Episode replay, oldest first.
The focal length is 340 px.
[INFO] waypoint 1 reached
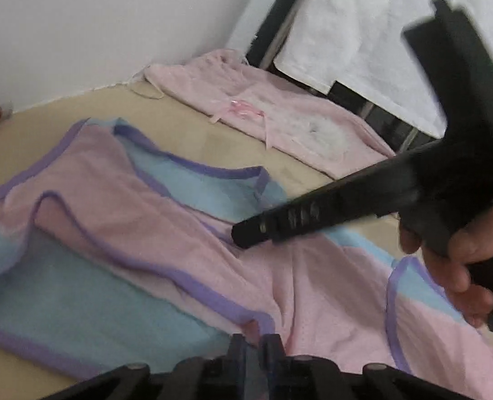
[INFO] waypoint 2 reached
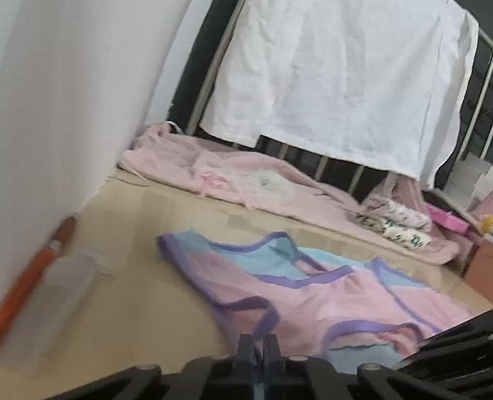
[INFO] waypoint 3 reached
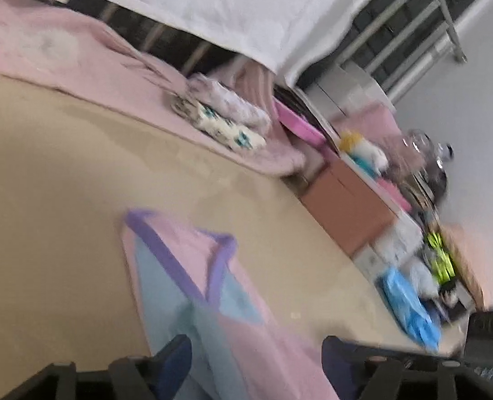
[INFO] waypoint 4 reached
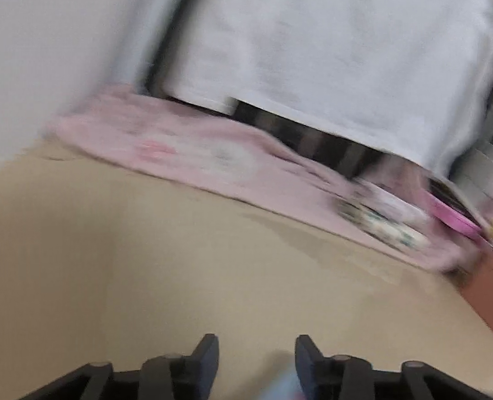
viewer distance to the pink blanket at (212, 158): 589 millimeters
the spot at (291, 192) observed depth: 635 millimeters
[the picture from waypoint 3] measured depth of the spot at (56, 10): 511 millimeters
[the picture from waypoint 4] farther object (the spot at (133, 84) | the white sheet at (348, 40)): the spot at (133, 84)
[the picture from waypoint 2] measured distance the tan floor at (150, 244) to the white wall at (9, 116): 224 millimeters
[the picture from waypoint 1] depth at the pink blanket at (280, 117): 585 millimeters
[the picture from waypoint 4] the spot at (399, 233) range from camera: 620 millimeters
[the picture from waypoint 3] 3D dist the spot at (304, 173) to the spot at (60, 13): 659 millimeters
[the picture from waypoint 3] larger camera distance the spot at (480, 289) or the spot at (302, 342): the spot at (480, 289)
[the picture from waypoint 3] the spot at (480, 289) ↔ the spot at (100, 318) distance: 974 millimeters
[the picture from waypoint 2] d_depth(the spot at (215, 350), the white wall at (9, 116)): 81 millimeters
